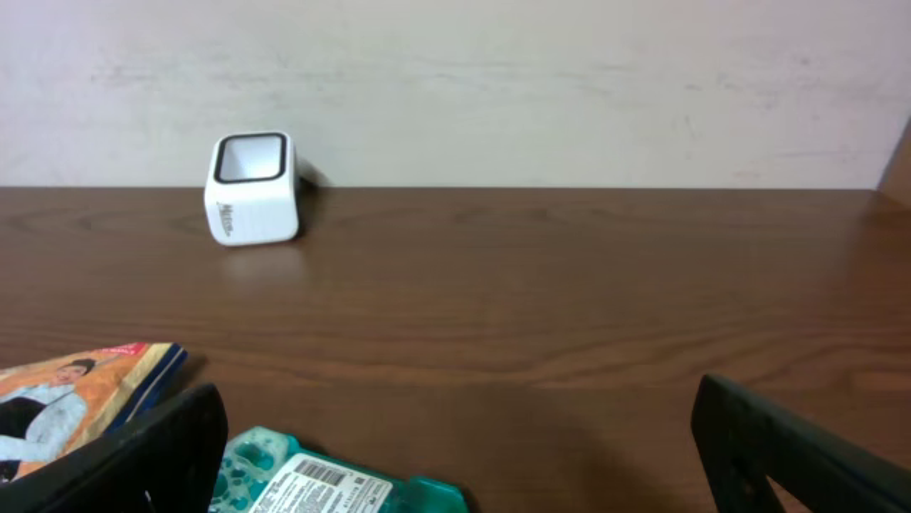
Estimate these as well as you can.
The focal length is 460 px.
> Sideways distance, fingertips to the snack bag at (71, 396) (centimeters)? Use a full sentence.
Lining my fingers up with the snack bag at (71, 396) takes a sideways move of 20.3 centimeters left.
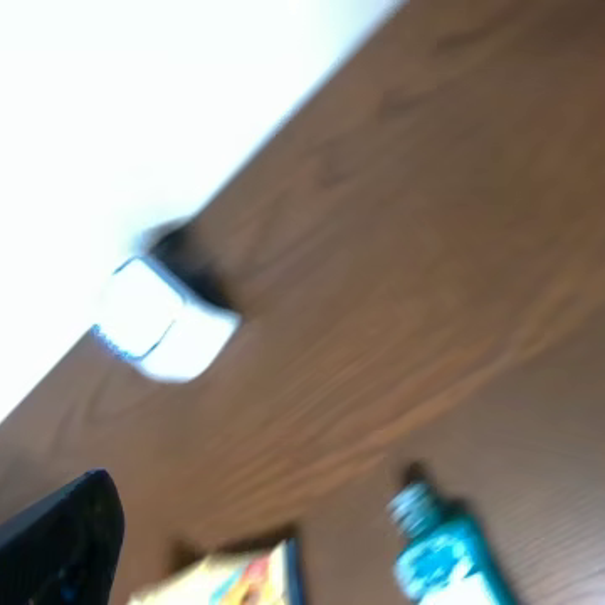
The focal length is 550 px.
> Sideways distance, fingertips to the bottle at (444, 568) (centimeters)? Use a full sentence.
Lining my fingers up with the bottle at (444, 568) takes a sideways move of 5.1 centimeters right.
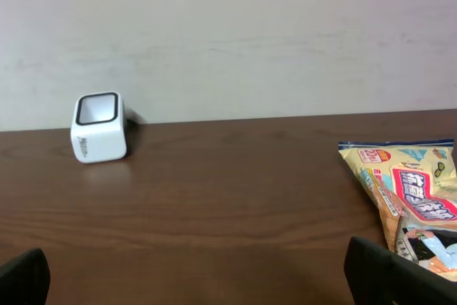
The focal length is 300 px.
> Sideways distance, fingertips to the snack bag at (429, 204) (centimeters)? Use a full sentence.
Lining my fingers up with the snack bag at (429, 204) takes a sideways move of 25.4 centimeters right.
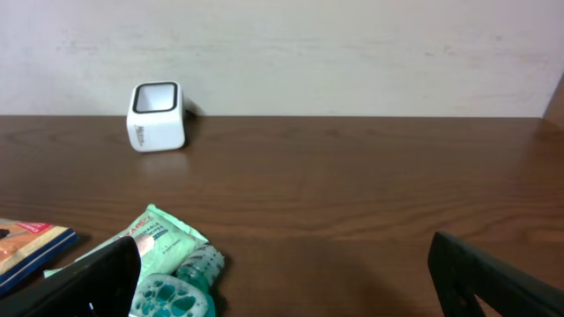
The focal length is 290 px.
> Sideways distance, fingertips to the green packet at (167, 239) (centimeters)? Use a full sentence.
Lining my fingers up with the green packet at (167, 239) takes a sideways move of 11.1 centimeters left.
